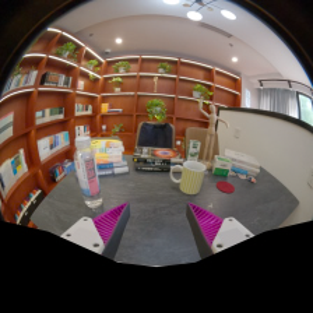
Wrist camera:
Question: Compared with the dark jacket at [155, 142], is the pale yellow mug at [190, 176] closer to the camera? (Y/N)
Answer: Y

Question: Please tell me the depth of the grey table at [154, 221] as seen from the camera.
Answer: That's 285 millimetres.

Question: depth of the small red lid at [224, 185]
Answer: Roughly 462 millimetres from the viewpoint.

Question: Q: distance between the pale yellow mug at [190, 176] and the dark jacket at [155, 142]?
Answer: Somewhere around 842 millimetres.

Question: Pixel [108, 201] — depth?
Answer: Close to 332 millimetres.

